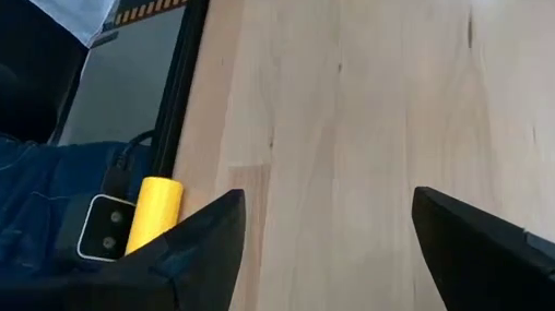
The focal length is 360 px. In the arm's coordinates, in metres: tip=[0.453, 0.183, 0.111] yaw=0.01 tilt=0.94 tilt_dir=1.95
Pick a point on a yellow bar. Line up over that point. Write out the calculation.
Yellow bar: at (157, 208)
Where the gripper would land: (398, 266)
Error right in the picture ≈ -0.157 m
Error up in the picture ≈ 0.046 m
Picture right, in the arm's axes = (cos(yaw), sin(yaw)) = (cos(0.01), sin(0.01)) = (1.000, 0.010)
Picture up, in the arm's axes = (-sin(yaw), cos(yaw)) = (-0.010, 1.000)
Move = error right · picture right + error up · picture up = -0.157 · (1.000, 0.010) + 0.046 · (-0.010, 1.000) = (-0.157, 0.044) m
New position = tip + move = (0.453, 0.183) + (-0.157, 0.044) = (0.296, 0.227) m
Length of the move = √((-0.157)² + 0.044²) = 0.163 m
Already lined up (within 0.02 m)? 0.163 ≥ 0.02, so no
